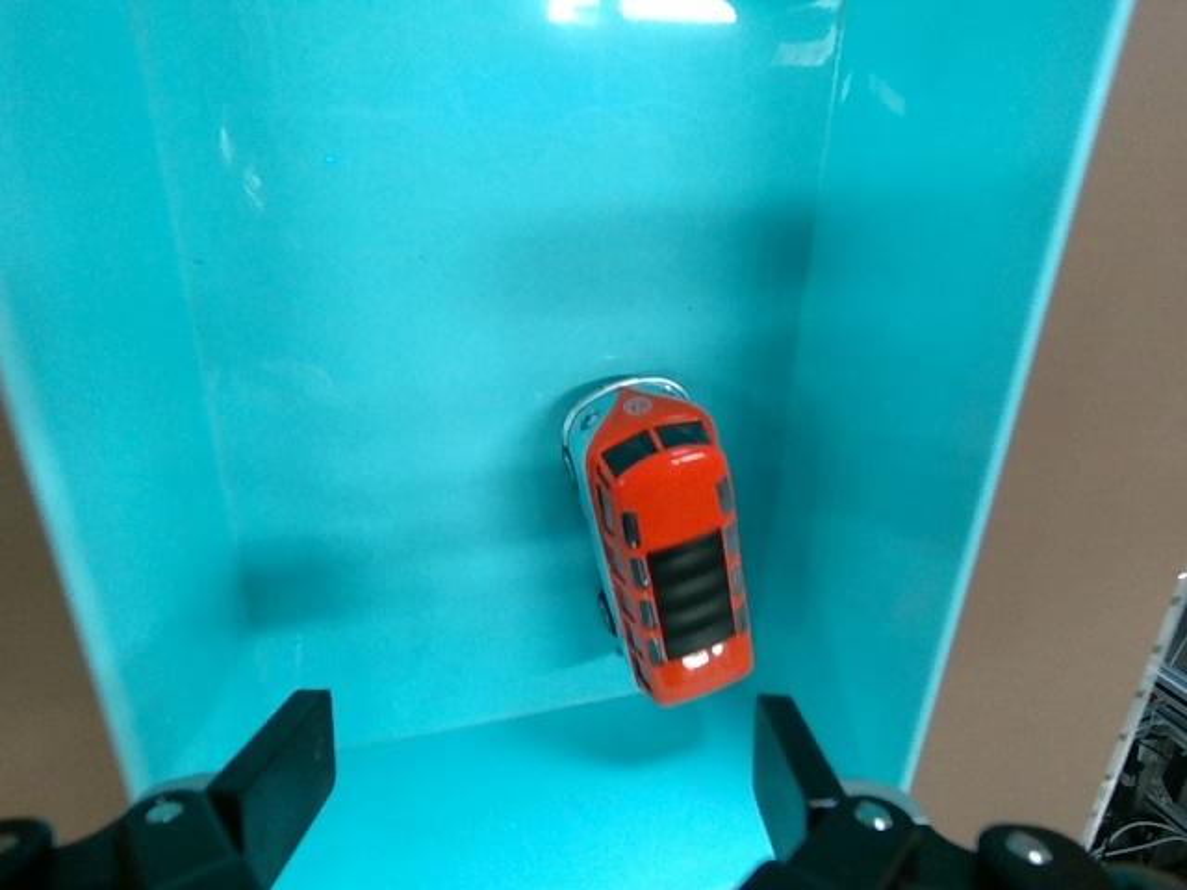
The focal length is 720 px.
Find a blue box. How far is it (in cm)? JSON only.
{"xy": [327, 249], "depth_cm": 22.3}
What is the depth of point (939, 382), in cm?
21.5
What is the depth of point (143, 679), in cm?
18.1
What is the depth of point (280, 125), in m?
0.207
